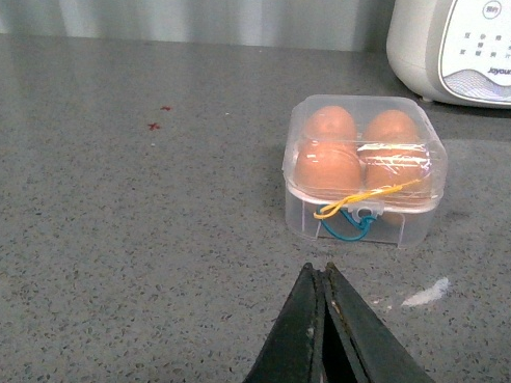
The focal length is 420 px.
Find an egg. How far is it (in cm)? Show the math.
Position in the image: (328, 169)
Edges: (294, 170), (360, 170)
Span in the image = 360 − 294 = 66 px
Actual span ≈ 4.0 cm
Distance from the camera = focal length × actual span ÷ span in the image = 420 × 4.0 ÷ 66 = 25.5 cm
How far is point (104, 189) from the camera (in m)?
0.31
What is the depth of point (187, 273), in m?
0.24
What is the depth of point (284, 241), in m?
0.27
